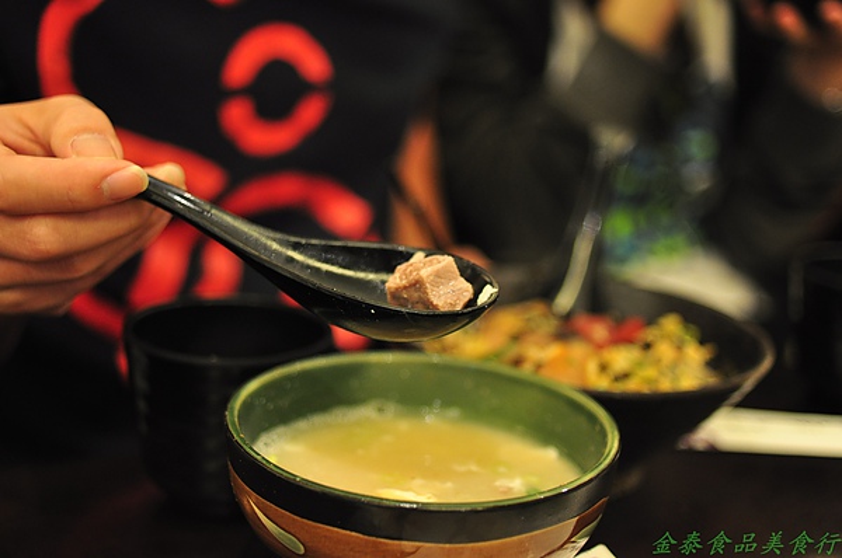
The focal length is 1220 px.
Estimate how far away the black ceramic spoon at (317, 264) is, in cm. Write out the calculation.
Edge pixels: (138, 197), (497, 292)
Physical size parallel to the image plane ≈ 12.3 cm
Size in pixels = √((497 - 138)² + (292 - 197)²) = 371 px
Depth = focal length × physical size / size in pixels = 1220 × 12.3 / 371 = 40.4 cm
